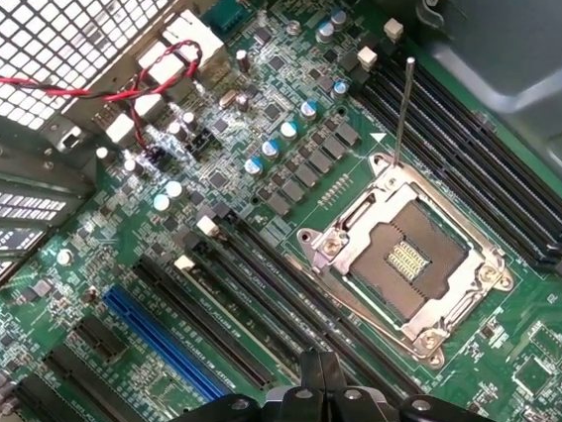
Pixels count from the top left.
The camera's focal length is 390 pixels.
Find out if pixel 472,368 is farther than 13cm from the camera Yes.
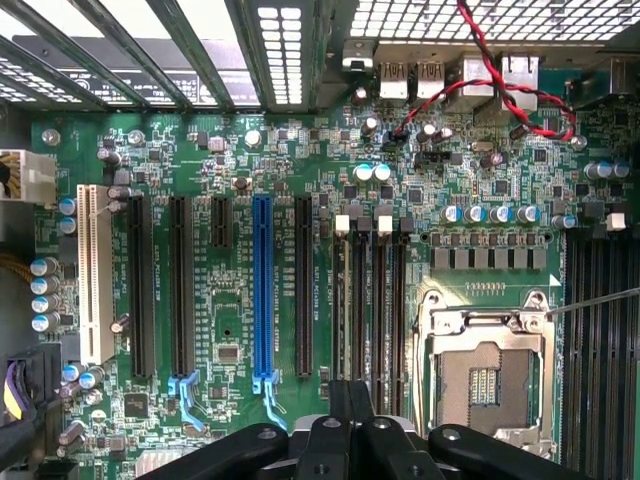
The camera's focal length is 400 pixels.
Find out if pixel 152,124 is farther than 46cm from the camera No.
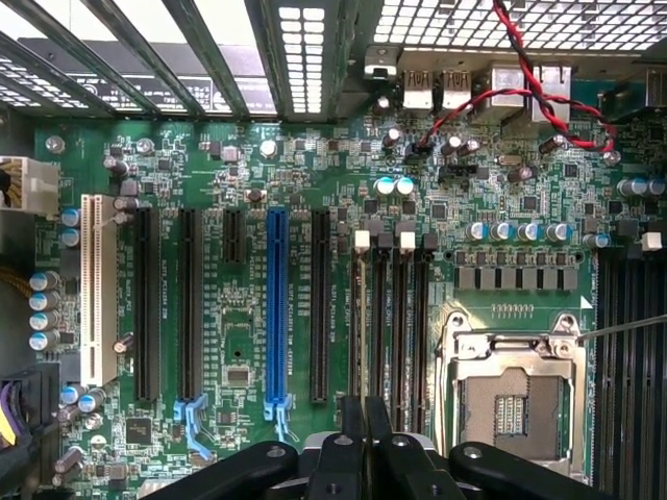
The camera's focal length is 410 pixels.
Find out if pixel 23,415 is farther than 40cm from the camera No.
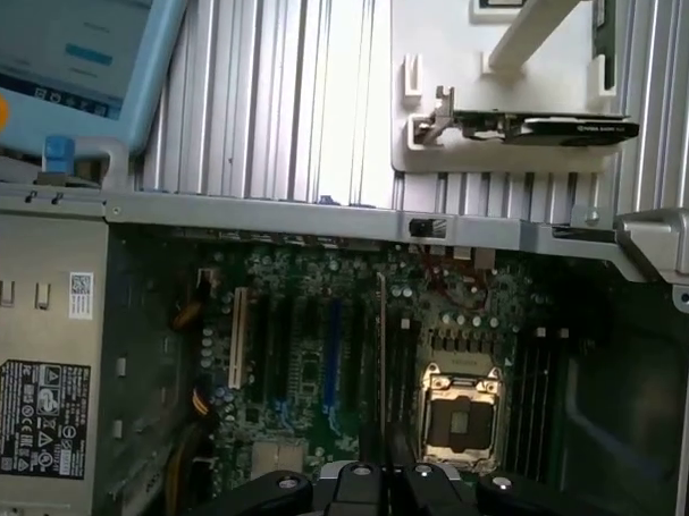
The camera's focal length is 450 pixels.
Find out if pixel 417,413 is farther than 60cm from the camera No.
